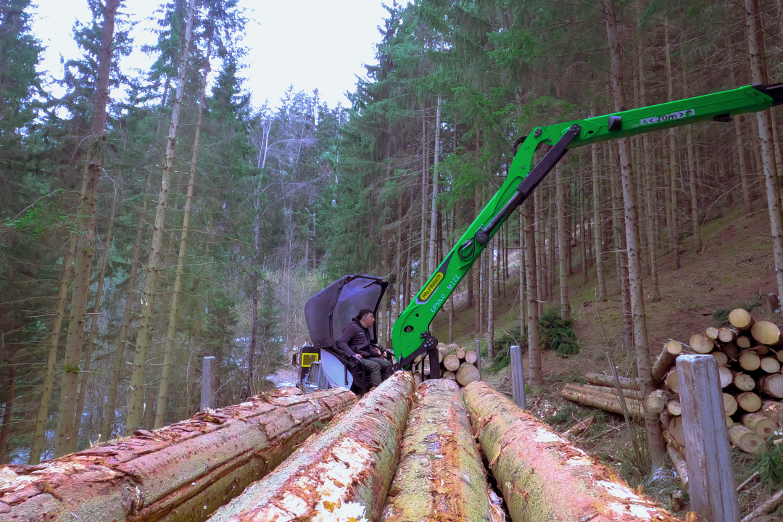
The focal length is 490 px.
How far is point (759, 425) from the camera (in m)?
5.191
